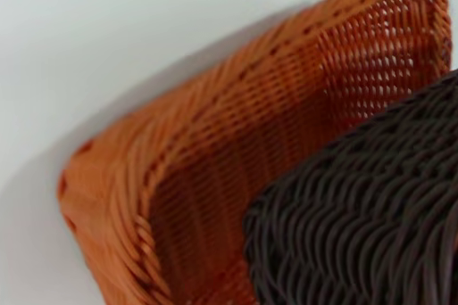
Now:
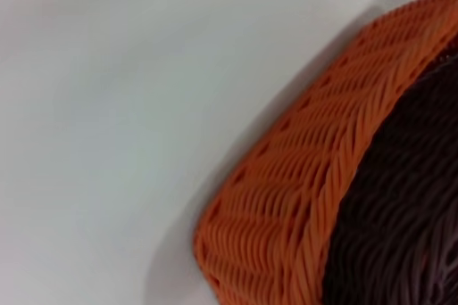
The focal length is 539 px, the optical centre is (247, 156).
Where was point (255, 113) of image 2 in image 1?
[154, 69]
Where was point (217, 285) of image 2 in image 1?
[75, 232]
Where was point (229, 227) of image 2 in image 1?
[87, 160]
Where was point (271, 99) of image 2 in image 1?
[176, 60]
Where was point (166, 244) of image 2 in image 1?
[23, 179]
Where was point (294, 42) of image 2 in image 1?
[208, 8]
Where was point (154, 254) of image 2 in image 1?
[6, 185]
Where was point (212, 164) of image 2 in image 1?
[93, 107]
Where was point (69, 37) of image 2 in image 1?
out of view
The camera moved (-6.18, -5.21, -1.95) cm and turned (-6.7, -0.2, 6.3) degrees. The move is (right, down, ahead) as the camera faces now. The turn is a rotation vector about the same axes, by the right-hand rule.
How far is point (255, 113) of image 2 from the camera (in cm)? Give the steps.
Match in image 1: (154, 69)
Lens distortion: small
With the camera's turn undone = (154, 69) rotated by (6.7, 0.2, -6.3) degrees = (141, 14)
Disparity in x = 141 - 255 = -114 px
Pixels from centre = 141 - 247 = -106 px
Depth = (focal length × move right - pixels from centre × move ahead) / disparity = (539 × (-6.18) - (-106) × (-1.95)) / (-114) = (-3331.02 - 206.7) / (-114) = -3537.72 / (-114) = 31.0 cm
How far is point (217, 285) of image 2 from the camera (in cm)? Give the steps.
Match in image 1: (75, 232)
Lens distortion: small
With the camera's turn undone = (75, 232) rotated by (6.7, 0.2, -6.3) degrees = (85, 187)
Disparity in x = 85 - 217 = -132 px
Pixels from centre = 85 - 247 = -162 px
Depth = (focal length × move right - pixels from centre × move ahead) / disparity = (539 × (-6.18) - (-162) × (-1.95)) / (-132) = (-3331.02 - 315.9) / (-132) = -3646.92 / (-132) = 27.6 cm
